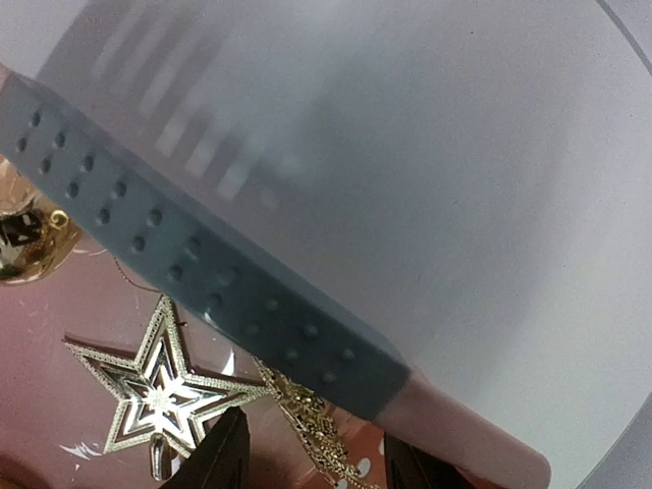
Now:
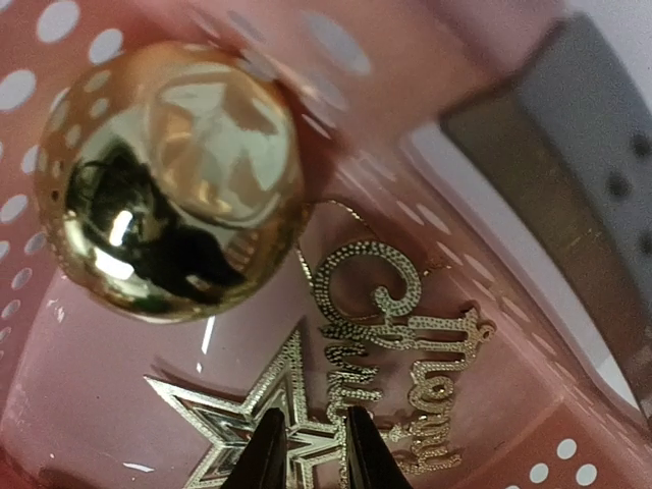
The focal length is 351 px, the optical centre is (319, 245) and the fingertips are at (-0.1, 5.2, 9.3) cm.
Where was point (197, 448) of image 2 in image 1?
[109, 407]
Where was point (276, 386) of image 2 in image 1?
[157, 341]
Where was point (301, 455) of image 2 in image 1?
[189, 410]
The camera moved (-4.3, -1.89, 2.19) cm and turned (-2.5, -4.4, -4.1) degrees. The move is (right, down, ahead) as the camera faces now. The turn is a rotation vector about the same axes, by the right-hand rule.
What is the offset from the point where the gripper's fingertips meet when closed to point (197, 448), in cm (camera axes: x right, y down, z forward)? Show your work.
In image 1: (109, 407)
Lens distortion: large, but it has little effect on this depth
With the camera's turn undone = (109, 407) rotated by (2.5, 4.4, 4.1) degrees = (138, 369)
Disparity in y = 369 - 448 = -79 px
Pixels from centre = 369 - 245 = 124 px
Depth = (focal length * move down - pixels from centre * move ahead) / disparity = (351 * (-1.89) - 124 * 2.19) / (-79) = (-663.39 - 271.56) / (-79) = -934.95 / (-79) = 11.8 cm
Right of the camera ~ -4.9 cm
Down from the camera ~ 8.1 cm
Offset = (right, down, depth) - fingertips = (-4.9, 8.1, 11.8) - (-0.1, 5.2, 9.3) = (-4.8, 2.9, 2.5) cm
Between the fingers? no
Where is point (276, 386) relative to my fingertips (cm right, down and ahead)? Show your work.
In image 1: (157, 341)
Lens distortion: too large to triangulate
Estimated depth ~ 11.0 cm
Right of the camera ~ -1.4 cm
Down from the camera ~ 4.7 cm
Offset = (right, down, depth) - fingertips = (-1.4, 4.7, 11.0) - (-0.1, 5.2, 9.3) = (-1.3, -0.5, 1.7) cm
Between the fingers? no
